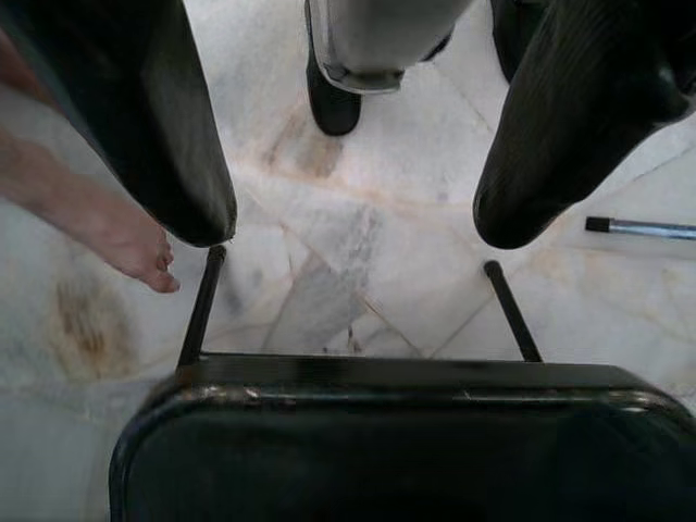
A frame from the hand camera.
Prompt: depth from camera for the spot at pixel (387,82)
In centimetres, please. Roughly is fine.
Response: 28

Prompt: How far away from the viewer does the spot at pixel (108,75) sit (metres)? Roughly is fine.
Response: 0.07

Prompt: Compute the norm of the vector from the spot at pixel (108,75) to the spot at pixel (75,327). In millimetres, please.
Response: 721

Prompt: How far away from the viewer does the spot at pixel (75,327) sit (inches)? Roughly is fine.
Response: 26

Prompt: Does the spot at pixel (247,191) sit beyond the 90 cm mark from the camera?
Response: no

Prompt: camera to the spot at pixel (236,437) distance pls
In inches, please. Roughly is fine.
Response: 8

